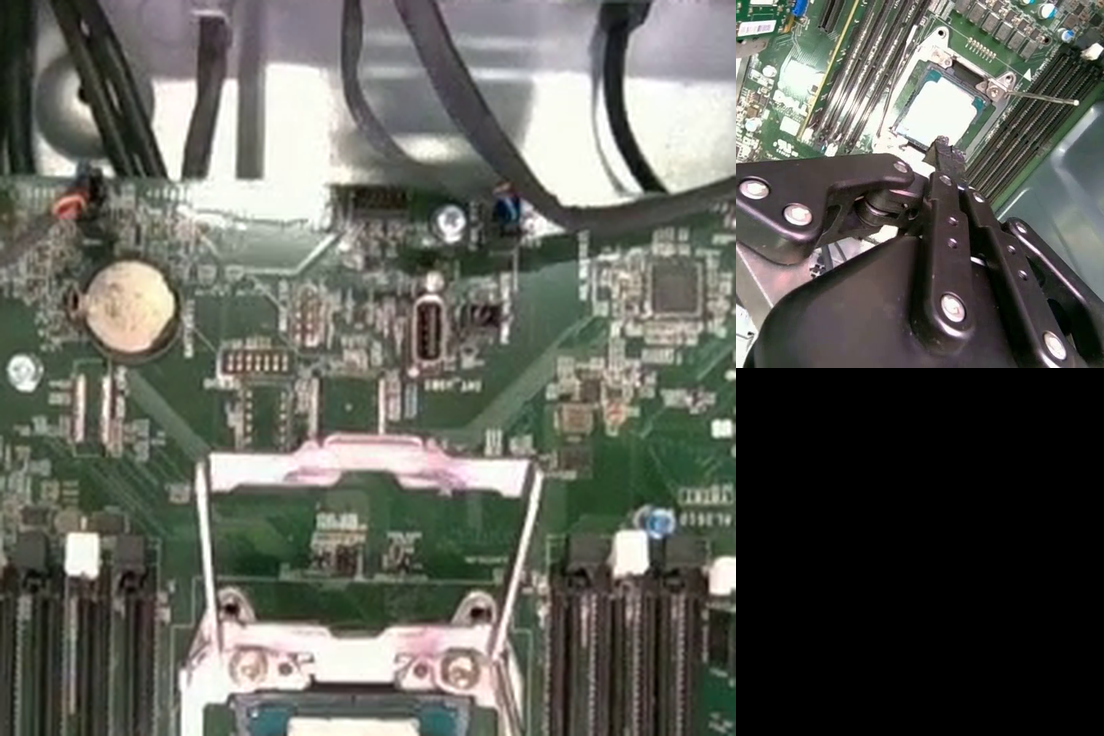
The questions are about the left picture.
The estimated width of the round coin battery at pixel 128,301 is 2.3cm.
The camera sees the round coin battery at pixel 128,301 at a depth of 23.4cm.
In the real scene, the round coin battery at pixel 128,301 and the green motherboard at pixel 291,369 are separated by 3.8cm, point to point.
